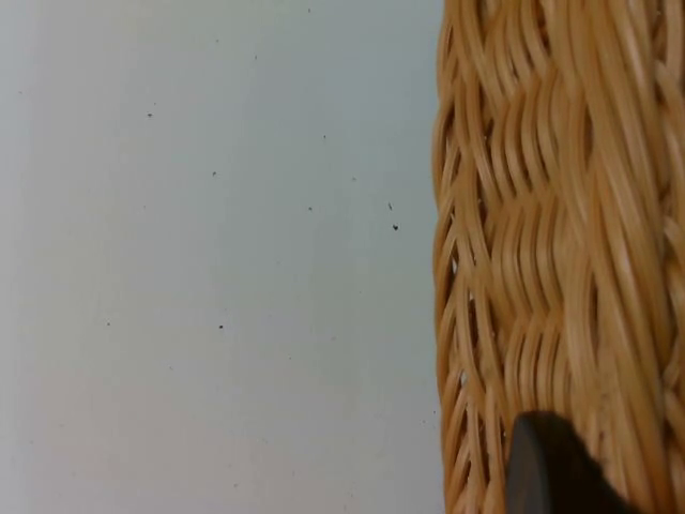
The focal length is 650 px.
> Tell me how far into the scene point (178, 378) sits, measured from the camera. Answer in meters.
0.252
> Tell me how far it is between point (95, 300) and point (169, 448). Answer in meters.
0.062
> I'm trying to tell which is farther from the camera, point (249, 84) or point (95, 300).
point (249, 84)
> So how far away from us is point (163, 332) in this picture (meters)?
0.252
> Please tell me the depth of point (169, 448) as seen from the camera. Answer in meters.
0.247
> distance camera point (109, 110)
Answer in meters.
0.261
> what depth is point (413, 178) at
Answer in meters.
0.319
